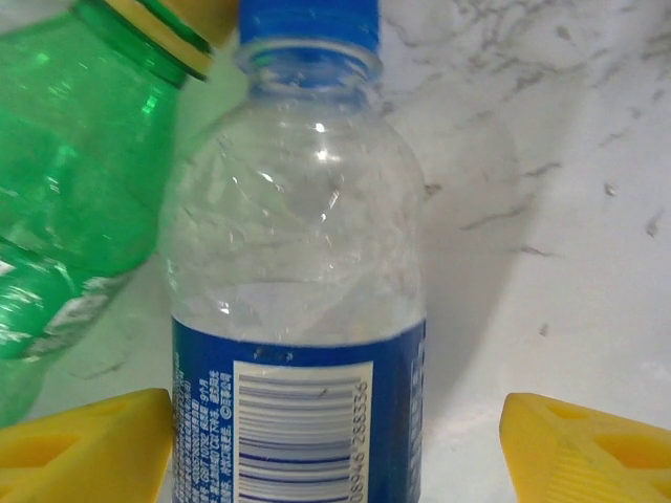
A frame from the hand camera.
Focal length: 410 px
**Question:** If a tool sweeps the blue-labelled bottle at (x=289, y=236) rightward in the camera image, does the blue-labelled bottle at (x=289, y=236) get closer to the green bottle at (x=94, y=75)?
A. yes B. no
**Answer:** B. no

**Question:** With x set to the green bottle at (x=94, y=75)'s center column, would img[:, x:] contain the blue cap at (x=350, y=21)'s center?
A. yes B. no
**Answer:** A. yes

